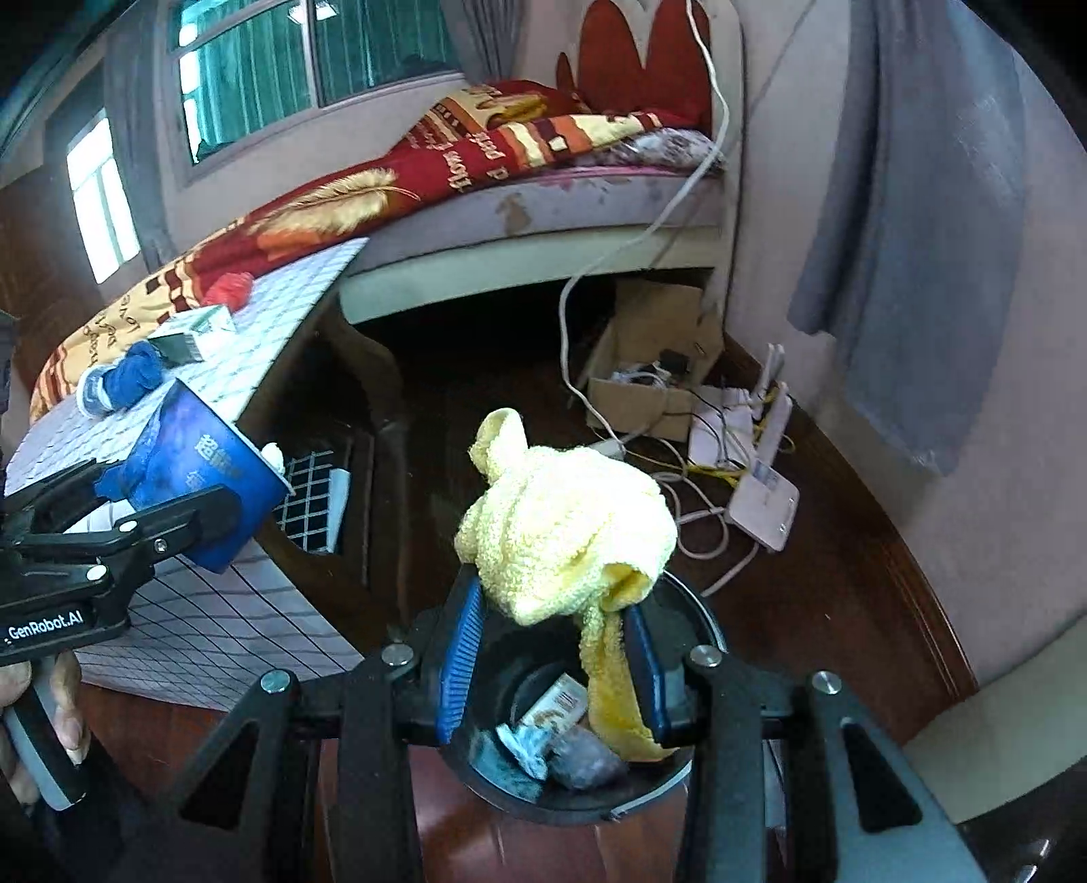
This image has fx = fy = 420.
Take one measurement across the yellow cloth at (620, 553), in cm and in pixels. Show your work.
True size ≈ 4.4 cm
Edge pixels: (527, 625), (671, 515)
Size in the image = sqrt((671 - 527)^2 + (625 - 515)^2) = 181 px
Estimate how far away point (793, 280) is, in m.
0.623
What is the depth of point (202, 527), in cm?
10.6
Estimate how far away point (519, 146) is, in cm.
54.9
